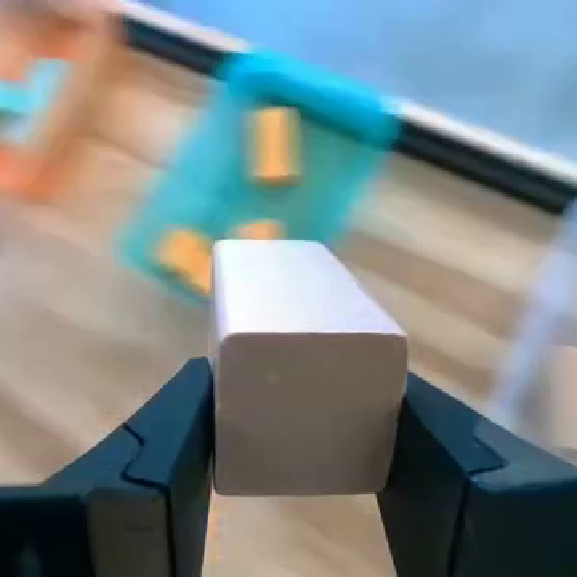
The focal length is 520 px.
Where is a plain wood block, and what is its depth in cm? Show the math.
Pixel: (311, 358)
Endpoints: (215, 367), (406, 367)
Apparent size = 406 − 215 = 191 px
True size ≈ 3.0 cm
Distance = focal length × true size / apparent size = 520 × 3.0 / 191 = 8.2 cm
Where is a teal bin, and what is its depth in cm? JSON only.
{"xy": [207, 199], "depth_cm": 43.3}
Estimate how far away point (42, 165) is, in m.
0.449
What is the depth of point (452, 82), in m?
1.435
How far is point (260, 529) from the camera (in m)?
0.362
